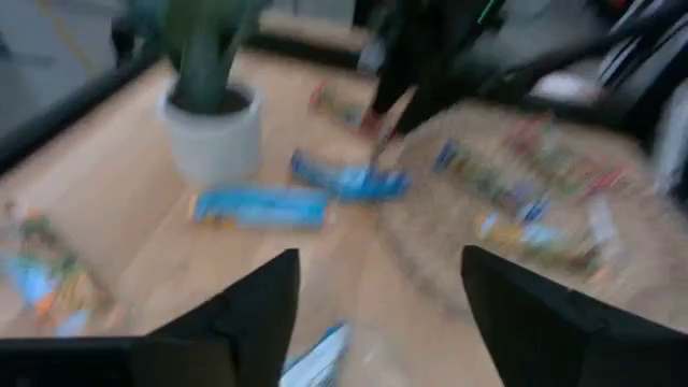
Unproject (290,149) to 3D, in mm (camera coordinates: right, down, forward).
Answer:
(-66, -56, 413)

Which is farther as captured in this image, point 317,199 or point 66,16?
point 66,16

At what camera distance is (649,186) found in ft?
1.476

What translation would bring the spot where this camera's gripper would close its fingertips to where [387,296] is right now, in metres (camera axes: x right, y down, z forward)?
(0.025, 0.066, 0.189)

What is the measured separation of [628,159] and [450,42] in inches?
15.48

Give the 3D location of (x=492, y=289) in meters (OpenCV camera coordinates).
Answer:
(0.036, 0.023, 0.087)

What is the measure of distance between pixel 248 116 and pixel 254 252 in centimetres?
12.5

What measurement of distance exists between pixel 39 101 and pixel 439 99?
2.163 m

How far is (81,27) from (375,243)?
2.845 meters

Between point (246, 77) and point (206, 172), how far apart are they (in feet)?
0.764

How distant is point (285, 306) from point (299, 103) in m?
0.428

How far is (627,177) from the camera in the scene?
45.6 cm

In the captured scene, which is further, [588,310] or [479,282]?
[479,282]

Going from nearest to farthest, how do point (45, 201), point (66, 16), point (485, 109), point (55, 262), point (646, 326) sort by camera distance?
point (646, 326)
point (55, 262)
point (45, 201)
point (485, 109)
point (66, 16)

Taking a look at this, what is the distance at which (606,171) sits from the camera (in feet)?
1.508

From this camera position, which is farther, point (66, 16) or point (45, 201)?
point (66, 16)

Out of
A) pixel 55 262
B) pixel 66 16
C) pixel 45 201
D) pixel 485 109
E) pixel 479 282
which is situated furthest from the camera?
pixel 66 16

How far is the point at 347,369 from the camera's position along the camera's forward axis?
0.830ft

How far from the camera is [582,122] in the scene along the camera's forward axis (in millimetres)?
546

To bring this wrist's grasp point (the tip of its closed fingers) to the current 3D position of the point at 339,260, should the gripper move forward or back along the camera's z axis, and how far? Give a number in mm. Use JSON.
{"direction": "forward", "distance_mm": 207}

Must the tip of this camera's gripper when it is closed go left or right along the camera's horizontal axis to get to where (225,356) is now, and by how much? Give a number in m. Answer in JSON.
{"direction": "left", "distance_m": 0.030}

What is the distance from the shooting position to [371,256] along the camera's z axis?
1.065ft

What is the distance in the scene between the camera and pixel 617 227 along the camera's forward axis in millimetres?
387

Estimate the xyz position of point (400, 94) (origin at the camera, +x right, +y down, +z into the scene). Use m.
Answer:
(0.055, -0.105, 0.354)

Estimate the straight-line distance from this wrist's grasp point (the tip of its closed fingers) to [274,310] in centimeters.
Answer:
4.1

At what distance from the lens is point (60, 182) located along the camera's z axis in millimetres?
333

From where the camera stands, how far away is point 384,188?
36.1cm
